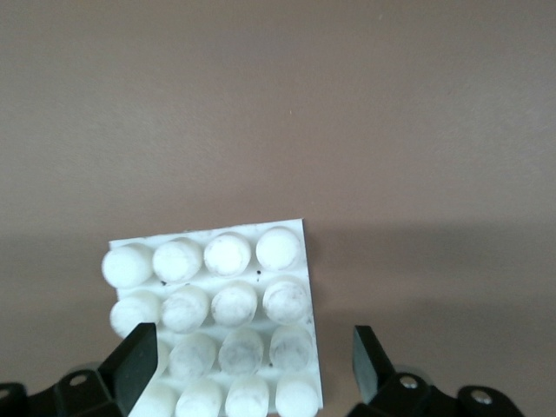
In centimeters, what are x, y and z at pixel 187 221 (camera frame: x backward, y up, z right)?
(-22.1, -0.7, -6.1)

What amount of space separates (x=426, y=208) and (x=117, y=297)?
0.212 metres

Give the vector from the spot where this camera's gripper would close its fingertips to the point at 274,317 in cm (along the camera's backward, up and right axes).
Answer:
(-4.0, -0.5, 0.8)

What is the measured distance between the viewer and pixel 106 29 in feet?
0.707

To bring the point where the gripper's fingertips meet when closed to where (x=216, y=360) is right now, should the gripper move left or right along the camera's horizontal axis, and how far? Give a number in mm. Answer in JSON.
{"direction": "left", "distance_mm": 32}

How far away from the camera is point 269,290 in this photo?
20.6 centimetres

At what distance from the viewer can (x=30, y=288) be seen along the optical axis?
8.92 inches

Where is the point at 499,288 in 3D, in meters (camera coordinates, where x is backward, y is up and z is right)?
(-0.215, -0.051, 0.142)

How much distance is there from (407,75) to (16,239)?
28.0cm

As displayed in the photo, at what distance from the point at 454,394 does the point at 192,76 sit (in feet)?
0.884

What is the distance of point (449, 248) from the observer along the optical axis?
0.215m

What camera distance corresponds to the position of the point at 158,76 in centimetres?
21.6

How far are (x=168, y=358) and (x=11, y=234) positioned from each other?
5.34 inches

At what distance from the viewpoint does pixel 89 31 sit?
216 mm

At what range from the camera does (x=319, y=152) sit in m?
0.215

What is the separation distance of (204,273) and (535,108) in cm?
23.5

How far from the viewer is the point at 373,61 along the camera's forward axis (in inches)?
8.30

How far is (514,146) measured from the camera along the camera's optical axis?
0.211 meters

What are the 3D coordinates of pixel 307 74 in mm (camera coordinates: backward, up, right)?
(-213, 86, 18)

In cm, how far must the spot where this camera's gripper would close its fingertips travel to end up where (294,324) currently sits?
5.9

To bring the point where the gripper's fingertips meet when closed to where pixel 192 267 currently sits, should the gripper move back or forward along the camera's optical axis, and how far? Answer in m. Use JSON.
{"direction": "forward", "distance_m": 0.042}

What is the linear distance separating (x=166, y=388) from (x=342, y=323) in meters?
0.125
